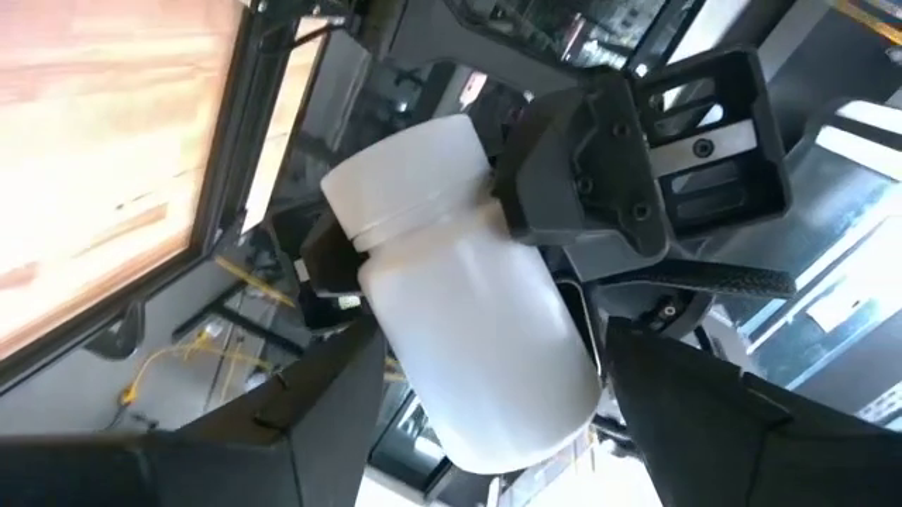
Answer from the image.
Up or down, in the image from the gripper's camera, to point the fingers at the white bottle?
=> up
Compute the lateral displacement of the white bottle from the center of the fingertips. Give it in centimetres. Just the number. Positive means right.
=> -0.8
